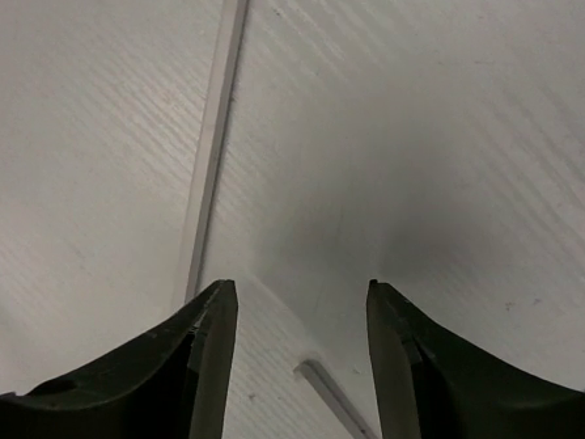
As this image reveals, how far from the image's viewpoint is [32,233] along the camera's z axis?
0.578 feet

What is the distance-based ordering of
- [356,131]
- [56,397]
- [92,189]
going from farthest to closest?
1. [92,189]
2. [356,131]
3. [56,397]

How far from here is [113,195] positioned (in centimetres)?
16.5

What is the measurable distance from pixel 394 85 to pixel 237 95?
0.044 meters

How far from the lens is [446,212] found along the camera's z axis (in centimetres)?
14.6

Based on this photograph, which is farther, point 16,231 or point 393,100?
point 16,231

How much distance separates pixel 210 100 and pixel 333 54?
0.037 meters

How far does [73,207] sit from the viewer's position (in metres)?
0.169

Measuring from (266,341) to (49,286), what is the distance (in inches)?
3.15

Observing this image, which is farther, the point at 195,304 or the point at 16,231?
the point at 16,231

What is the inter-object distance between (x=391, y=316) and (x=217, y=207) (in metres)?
0.070

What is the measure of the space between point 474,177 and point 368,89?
1.49 inches

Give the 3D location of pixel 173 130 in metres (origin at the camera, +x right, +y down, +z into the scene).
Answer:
(-0.035, -0.026, 0.154)

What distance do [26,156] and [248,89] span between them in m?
0.078

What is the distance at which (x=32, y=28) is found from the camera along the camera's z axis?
0.151 metres

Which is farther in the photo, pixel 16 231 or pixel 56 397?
pixel 16 231

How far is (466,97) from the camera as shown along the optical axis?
0.441 ft

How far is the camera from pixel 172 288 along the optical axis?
0.173m

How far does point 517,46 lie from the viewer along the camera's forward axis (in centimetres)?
12.8

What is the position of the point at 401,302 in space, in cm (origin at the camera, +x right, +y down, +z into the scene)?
(2.5, 1.9, 12.1)

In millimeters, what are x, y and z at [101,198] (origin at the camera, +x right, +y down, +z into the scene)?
(-61, -7, 166)

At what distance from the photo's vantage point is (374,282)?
14.7 cm

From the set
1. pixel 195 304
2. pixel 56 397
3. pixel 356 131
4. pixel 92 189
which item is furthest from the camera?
pixel 92 189
